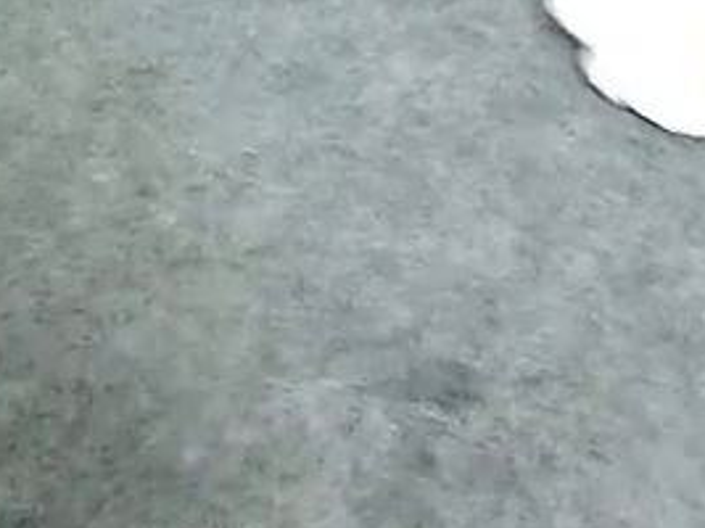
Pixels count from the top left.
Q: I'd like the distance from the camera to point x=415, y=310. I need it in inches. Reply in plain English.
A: Judging by eye, point x=415, y=310 is 10.3 inches from the camera.
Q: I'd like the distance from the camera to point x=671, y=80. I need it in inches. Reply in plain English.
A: Judging by eye, point x=671, y=80 is 12.2 inches from the camera.
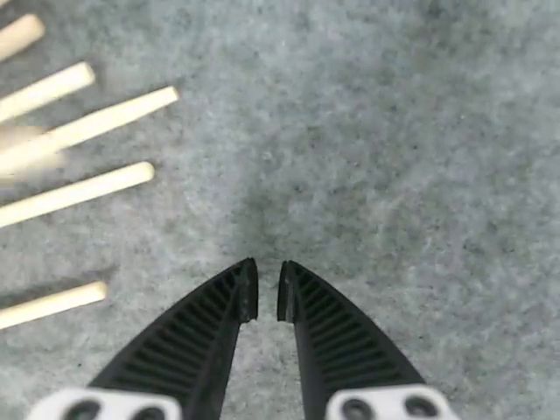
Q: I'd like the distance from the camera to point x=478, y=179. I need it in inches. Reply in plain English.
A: Judging by eye, point x=478, y=179 is 4.7 inches from the camera.
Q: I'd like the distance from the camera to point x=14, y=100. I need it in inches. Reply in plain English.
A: Judging by eye, point x=14, y=100 is 4.5 inches from the camera.
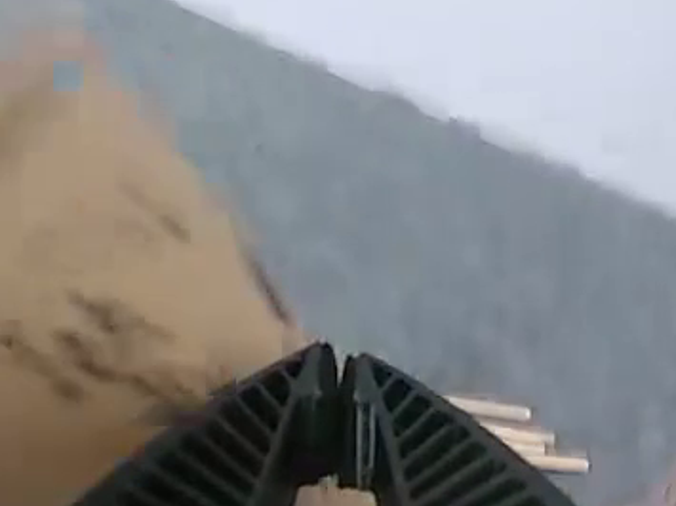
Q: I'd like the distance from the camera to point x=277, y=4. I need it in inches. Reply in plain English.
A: Judging by eye, point x=277, y=4 is 23.2 inches from the camera.
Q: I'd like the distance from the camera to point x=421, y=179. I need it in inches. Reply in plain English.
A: Judging by eye, point x=421, y=179 is 19.6 inches from the camera.
